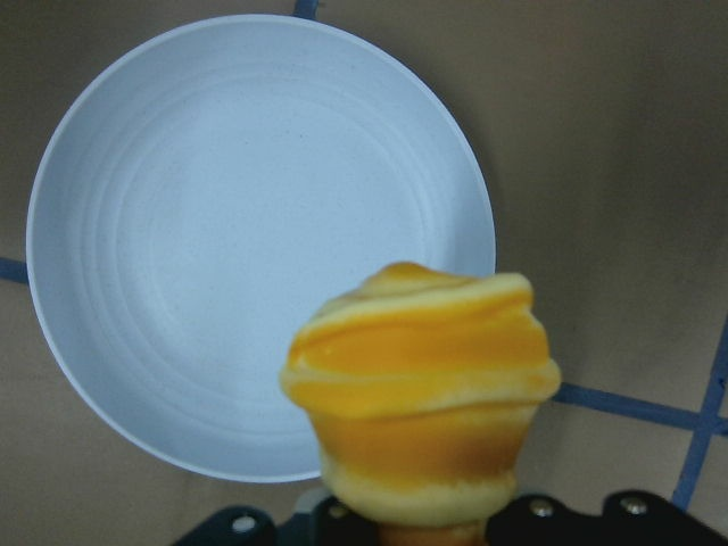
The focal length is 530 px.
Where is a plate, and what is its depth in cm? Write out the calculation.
Location: (254, 159)
Edges: (93, 407), (392, 59)
Size in the image = sqrt((392 - 93)^2 + (407 - 59)^2) = 459 px
Real size ≈ 19.7 cm
Distance = focal length * real size / size in the image = 530 * 19.7 / 459 = 22.7 cm
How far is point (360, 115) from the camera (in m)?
0.241
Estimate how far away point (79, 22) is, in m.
0.236
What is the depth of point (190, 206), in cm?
24.4
